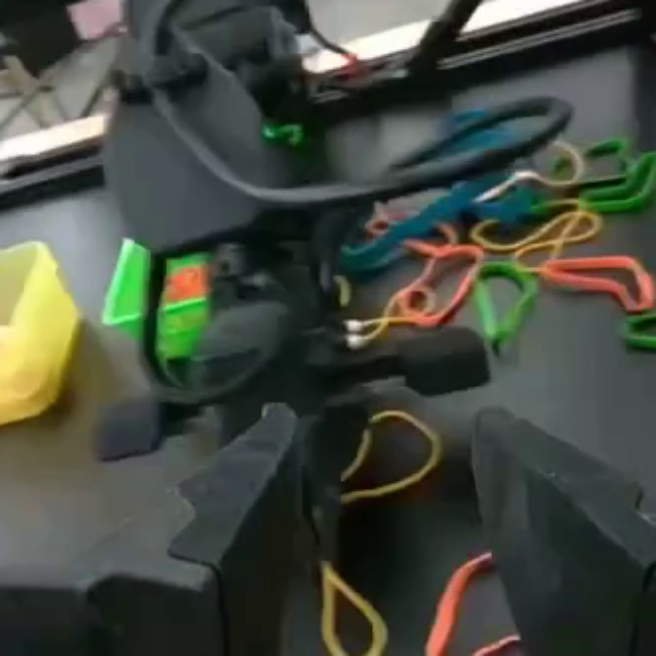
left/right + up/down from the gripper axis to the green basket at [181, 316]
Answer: 107 millimetres to the left and 83 millimetres down
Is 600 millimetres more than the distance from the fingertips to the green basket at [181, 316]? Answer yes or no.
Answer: yes
